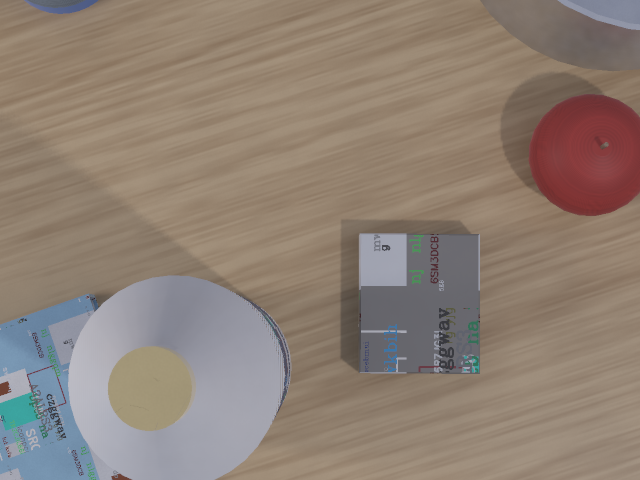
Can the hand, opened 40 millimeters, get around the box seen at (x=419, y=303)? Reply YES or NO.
NO
